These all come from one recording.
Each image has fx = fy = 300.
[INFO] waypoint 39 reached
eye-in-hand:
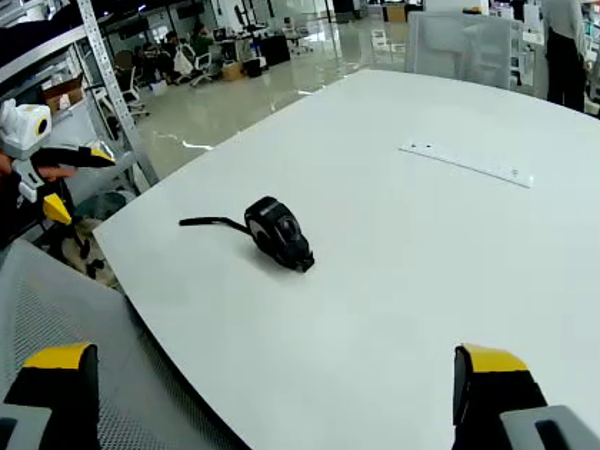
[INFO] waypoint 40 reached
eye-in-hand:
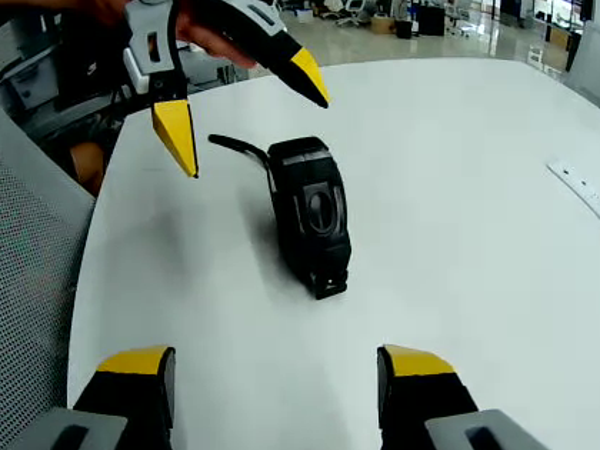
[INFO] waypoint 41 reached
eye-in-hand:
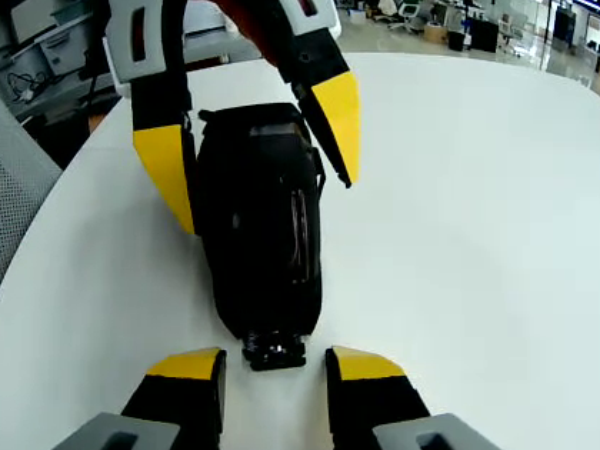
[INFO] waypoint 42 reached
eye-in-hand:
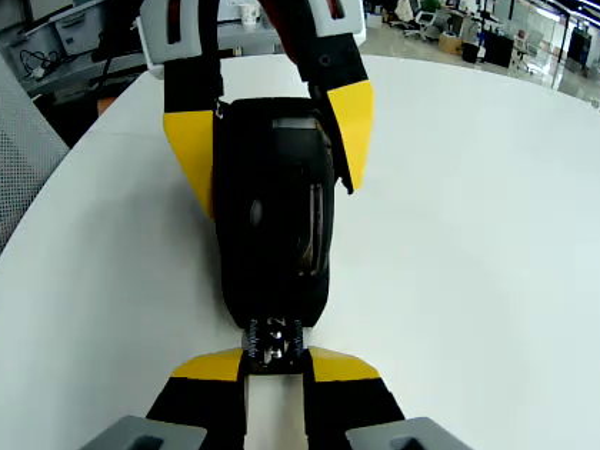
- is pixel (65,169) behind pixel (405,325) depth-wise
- Yes
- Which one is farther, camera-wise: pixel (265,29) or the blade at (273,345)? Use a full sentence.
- Of pixel (265,29) and the blade at (273,345), the one farther from the camera is pixel (265,29).
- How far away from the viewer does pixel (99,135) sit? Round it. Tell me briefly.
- The depth of pixel (99,135) is 1 foot.
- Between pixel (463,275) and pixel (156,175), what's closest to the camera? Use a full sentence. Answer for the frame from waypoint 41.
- When pixel (463,275) and pixel (156,175) are compared by distance to the camera, the closer is pixel (156,175).
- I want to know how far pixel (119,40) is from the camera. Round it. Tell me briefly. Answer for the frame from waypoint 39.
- Measured from the camera, pixel (119,40) is 15 feet away.
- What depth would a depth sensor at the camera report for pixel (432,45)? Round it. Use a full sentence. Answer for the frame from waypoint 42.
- From where the picture was taken, pixel (432,45) is about 13 feet away.
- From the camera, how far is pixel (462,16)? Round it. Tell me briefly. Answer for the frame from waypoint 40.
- Pixel (462,16) has a depth from the camera of 13 feet.
